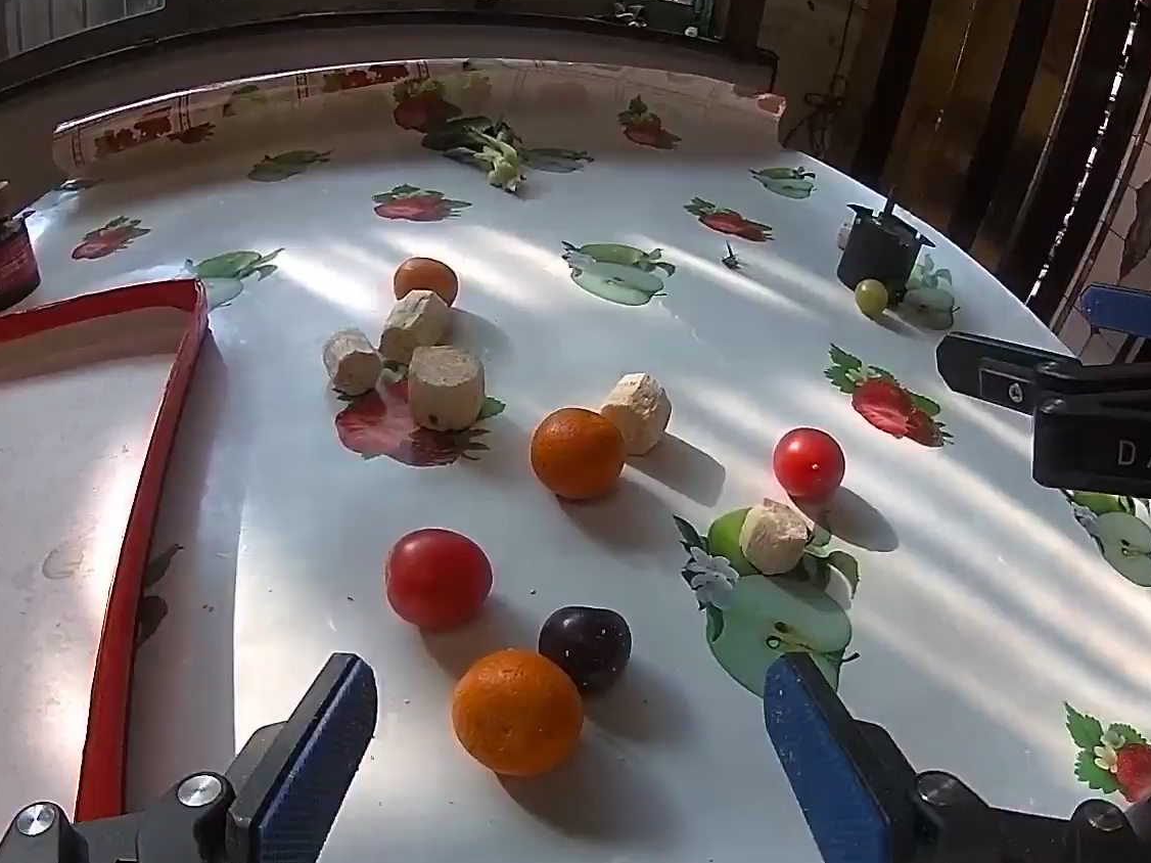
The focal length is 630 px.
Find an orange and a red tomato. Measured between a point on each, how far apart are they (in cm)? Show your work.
Orange: at (517, 711), depth ≈ 15.5 cm
Red tomato: at (438, 578), depth ≈ 18.6 cm
Gap across the image ≈ 4.0 cm
Depth gap = 18.6 - 15.5 = 3.1 cm
Straight-line distance = √(gap across the image² + depth gap²) = √(4.0² + 3.1²) = 5.1 cm
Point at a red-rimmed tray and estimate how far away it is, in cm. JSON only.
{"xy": [40, 475], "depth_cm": 21.3}
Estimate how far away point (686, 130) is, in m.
0.69
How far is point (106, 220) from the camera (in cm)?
41.7
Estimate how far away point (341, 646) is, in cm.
19.1
